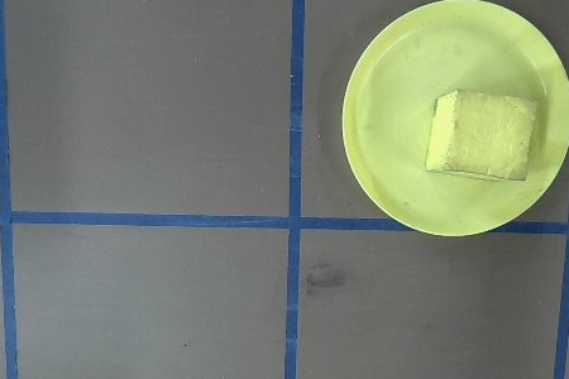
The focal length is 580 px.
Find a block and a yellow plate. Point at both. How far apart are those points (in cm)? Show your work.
Block: pixel (482, 134), depth ≈ 42.6 cm
Yellow plate: pixel (397, 114), depth ≈ 48.1 cm
Gap across the image ≈ 6.0 cm
Depth gap = 48.1 − 42.6 = 5.5 cm
Straight-line distance = √(gap across the image² + depth gap²) = √(6.0² + 5.5²) = 8.1 cm
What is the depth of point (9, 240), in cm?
49.7
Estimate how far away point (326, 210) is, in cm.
49.5
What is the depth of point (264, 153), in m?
0.488
